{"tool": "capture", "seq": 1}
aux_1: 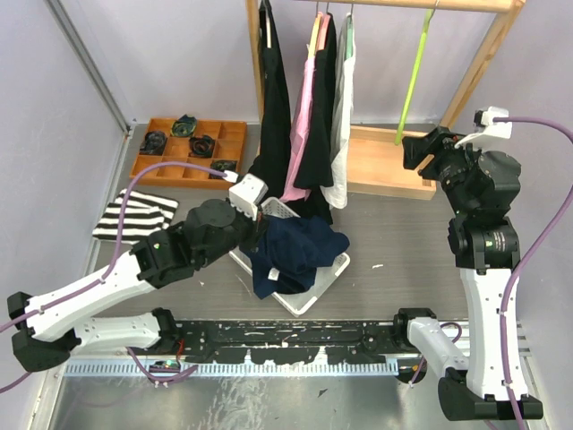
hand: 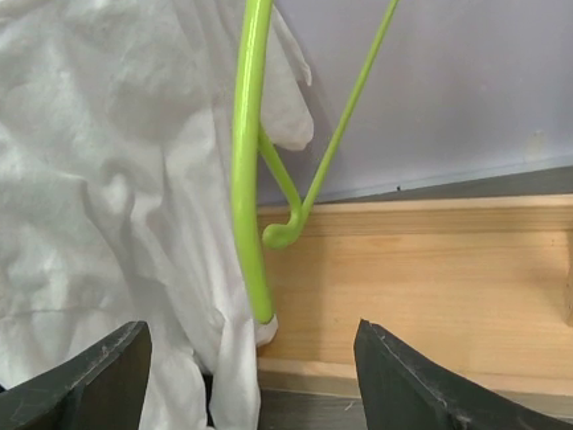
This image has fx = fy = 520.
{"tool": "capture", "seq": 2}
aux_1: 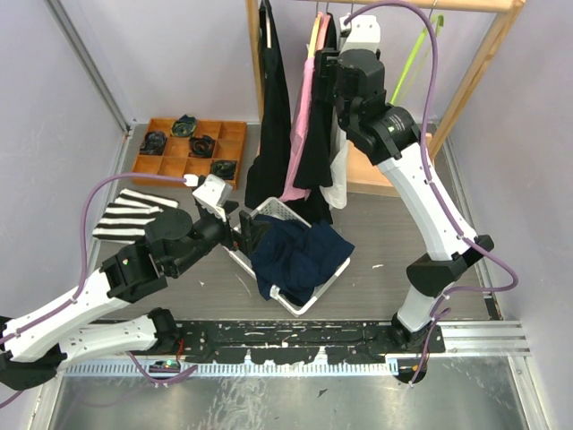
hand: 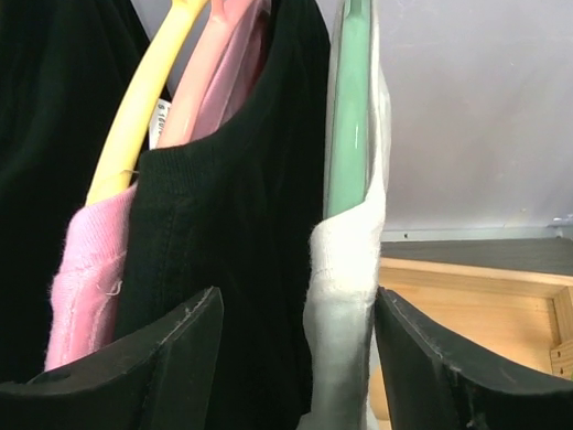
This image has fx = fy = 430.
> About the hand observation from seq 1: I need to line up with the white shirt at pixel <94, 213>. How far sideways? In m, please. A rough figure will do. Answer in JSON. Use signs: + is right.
{"right_m": -0.09}
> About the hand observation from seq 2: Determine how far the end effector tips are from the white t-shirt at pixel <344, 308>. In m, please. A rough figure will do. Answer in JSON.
{"value_m": 0.02}
